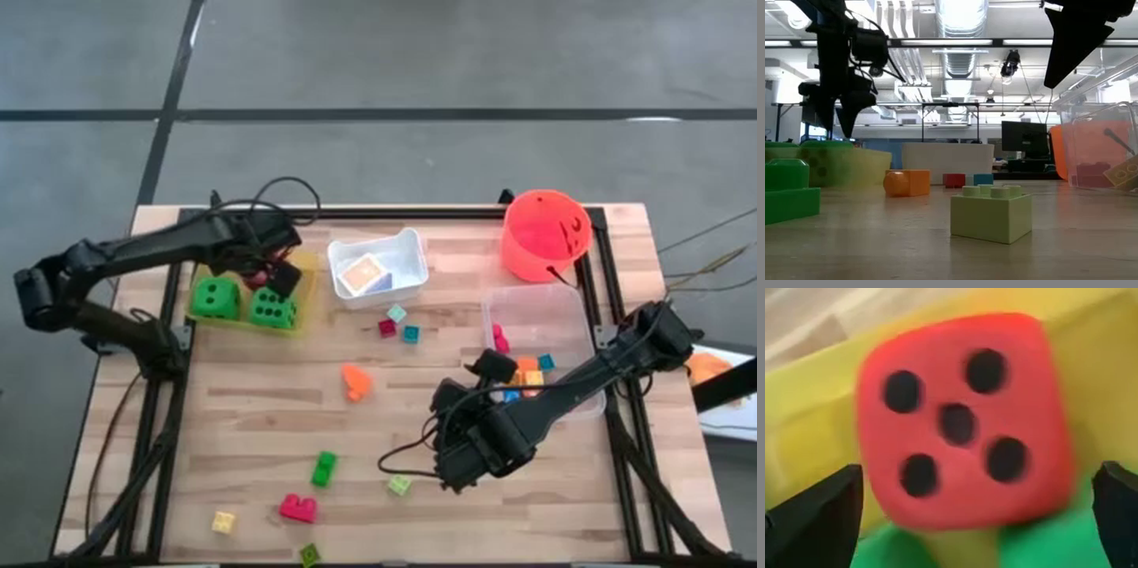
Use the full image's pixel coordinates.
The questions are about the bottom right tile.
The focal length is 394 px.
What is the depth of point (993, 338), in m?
0.15
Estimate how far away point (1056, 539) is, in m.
0.14
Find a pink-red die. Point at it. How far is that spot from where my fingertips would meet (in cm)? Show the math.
Where the fingertips would meet: at (975, 478), depth ≈ 11.0 cm
Pink-red die: at (960, 419), depth ≈ 14.9 cm
Ahead = object depth - fingertip depth = 14.9 - 11.0 = 3.9 cm
Right of the fingertips ≈ -0.2 cm
Down from the fingertips ≈ -1.6 cm
Straight-line distance = √(ahead² + right² + down²) = √(3.9² + (-0.2)² + (-1.6)²) = 4.2 cm
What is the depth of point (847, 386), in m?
0.24
